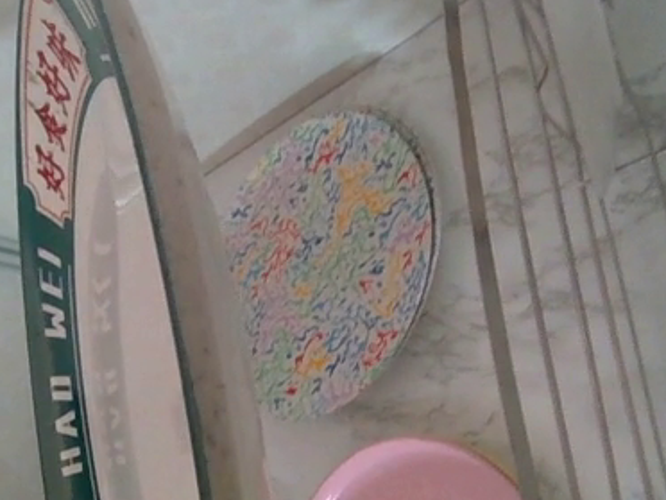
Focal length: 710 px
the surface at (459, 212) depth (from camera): 51.0 cm
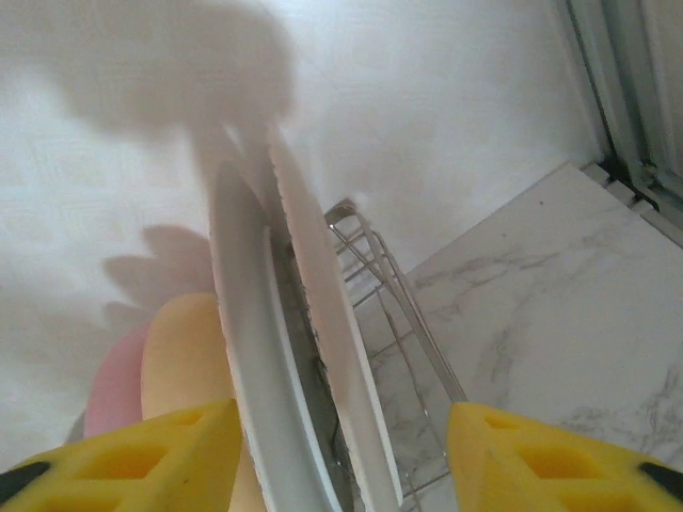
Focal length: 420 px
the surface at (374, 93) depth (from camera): 28.8 cm
